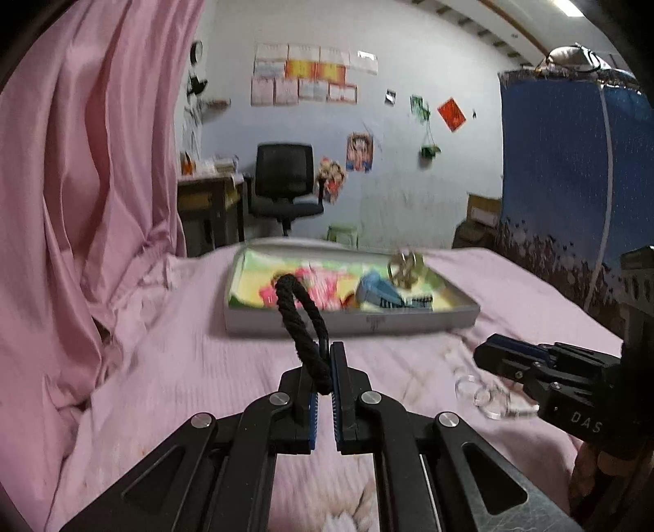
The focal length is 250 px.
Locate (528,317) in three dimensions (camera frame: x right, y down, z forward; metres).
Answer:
(0.379, 0.060, 0.347)

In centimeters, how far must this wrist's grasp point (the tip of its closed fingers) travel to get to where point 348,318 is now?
13.9

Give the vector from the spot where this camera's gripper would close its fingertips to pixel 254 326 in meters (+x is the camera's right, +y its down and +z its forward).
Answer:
(-0.070, 0.008, 0.121)

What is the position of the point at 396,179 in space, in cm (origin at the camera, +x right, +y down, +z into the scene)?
(71.6, -102.7, 222.8)

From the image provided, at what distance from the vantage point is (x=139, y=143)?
550mm

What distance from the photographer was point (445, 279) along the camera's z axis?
0.415 metres

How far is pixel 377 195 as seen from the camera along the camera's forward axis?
7.413 feet

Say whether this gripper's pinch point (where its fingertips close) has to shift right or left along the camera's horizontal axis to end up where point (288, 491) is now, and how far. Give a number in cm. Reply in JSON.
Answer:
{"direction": "left", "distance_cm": 1.9}

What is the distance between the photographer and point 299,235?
7.368 ft

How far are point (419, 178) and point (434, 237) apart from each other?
0.679 metres

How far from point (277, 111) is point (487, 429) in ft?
7.602

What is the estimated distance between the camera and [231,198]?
1349 millimetres

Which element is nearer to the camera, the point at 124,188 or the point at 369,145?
the point at 124,188

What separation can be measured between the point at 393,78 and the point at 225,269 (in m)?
2.563

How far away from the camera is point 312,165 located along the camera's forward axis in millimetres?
1838

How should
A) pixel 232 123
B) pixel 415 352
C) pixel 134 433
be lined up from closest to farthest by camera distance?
pixel 134 433, pixel 415 352, pixel 232 123

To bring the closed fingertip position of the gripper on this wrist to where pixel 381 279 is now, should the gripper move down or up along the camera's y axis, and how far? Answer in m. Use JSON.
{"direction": "up", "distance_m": 0.043}

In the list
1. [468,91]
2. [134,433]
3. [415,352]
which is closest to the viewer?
[134,433]

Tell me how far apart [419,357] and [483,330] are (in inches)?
5.57

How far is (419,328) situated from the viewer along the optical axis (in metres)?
0.296

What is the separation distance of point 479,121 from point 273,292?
3269mm

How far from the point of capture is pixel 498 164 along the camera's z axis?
7.796 ft

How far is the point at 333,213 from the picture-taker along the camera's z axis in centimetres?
223.9

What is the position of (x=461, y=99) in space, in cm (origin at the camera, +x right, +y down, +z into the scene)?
(158.3, -211.7, 195.9)

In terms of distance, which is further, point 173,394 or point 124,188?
point 124,188

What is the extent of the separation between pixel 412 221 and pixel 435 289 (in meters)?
2.244
